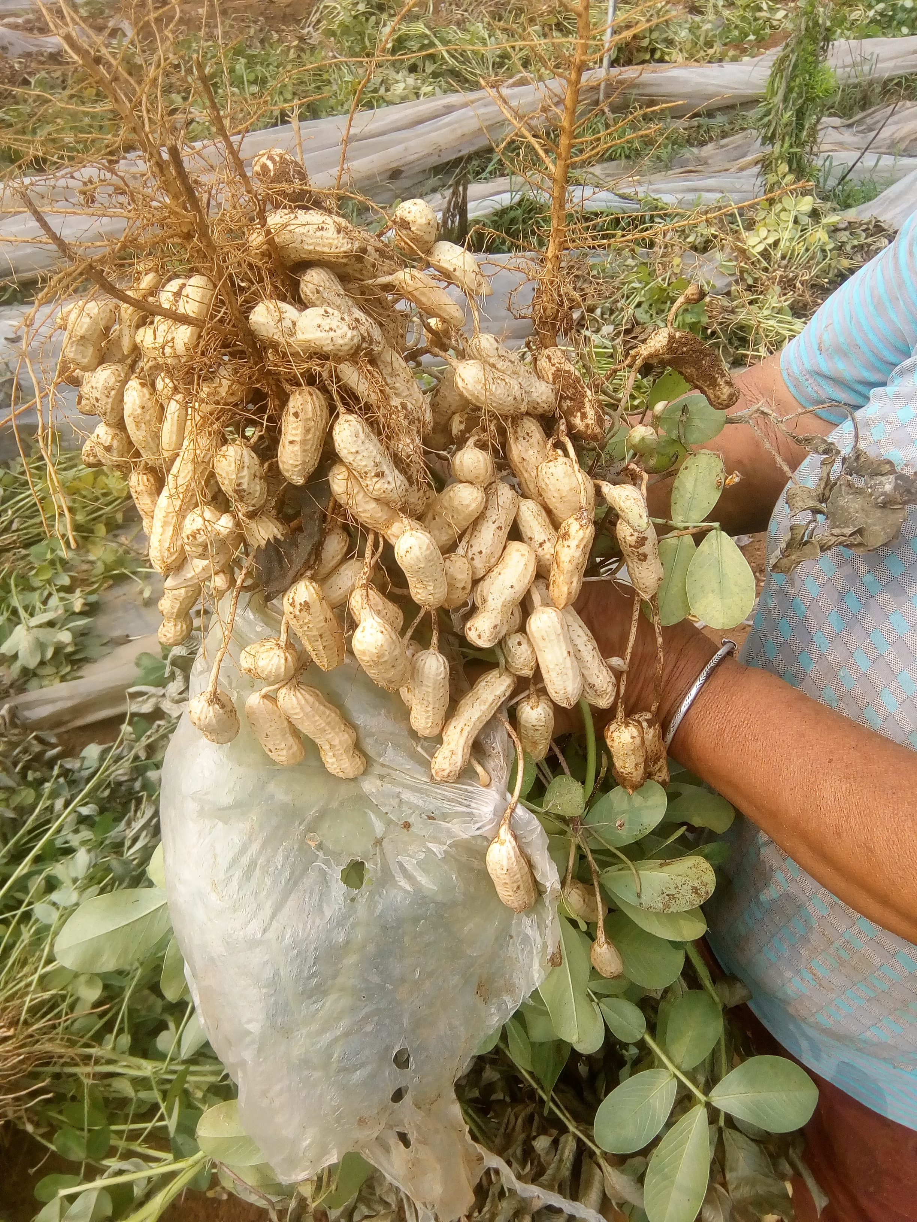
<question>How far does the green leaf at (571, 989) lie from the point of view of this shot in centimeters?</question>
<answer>39.4</answer>
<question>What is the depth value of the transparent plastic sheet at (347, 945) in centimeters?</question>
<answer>35.2</answer>
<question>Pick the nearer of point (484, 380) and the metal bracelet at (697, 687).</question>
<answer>point (484, 380)</answer>
